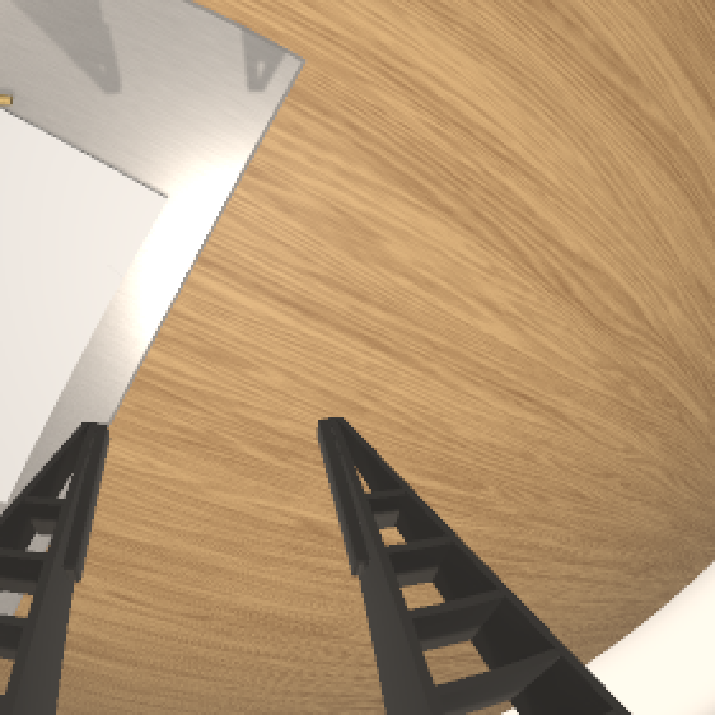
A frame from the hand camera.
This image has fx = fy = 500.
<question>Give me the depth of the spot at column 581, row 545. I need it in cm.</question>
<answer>191.2cm</answer>
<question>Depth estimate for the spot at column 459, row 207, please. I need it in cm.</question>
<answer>93.9cm</answer>
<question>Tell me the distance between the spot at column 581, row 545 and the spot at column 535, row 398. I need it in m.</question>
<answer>1.044m</answer>
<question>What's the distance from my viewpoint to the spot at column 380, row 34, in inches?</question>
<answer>28.5in</answer>
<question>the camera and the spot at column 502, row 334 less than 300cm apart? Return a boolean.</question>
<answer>true</answer>
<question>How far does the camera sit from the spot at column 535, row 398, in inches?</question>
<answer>51.0in</answer>
